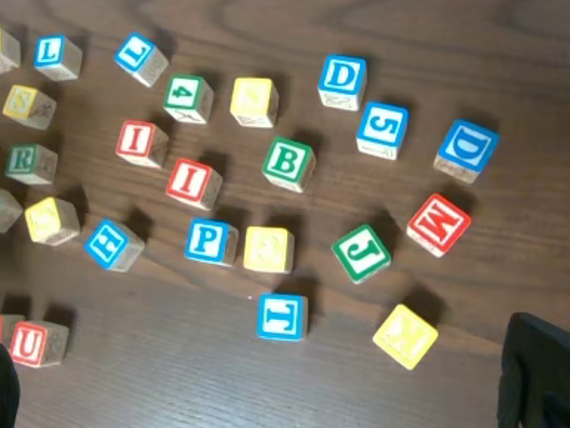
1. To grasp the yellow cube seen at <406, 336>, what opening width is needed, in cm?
about 3 centimetres
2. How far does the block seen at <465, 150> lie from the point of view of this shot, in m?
about 0.32 metres
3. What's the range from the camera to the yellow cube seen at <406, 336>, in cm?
about 31 centimetres
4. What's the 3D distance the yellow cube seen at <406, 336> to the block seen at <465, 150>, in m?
about 0.13 metres
